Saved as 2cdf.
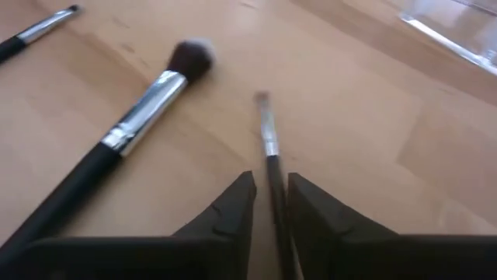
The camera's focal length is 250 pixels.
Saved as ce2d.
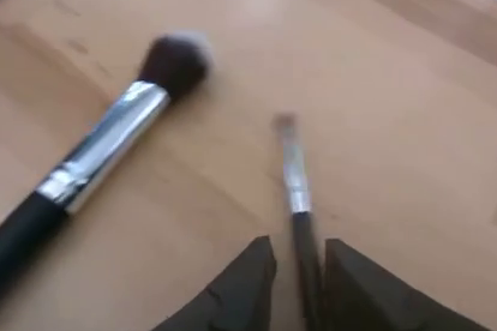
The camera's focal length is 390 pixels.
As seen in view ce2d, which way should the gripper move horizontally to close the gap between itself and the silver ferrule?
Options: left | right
left
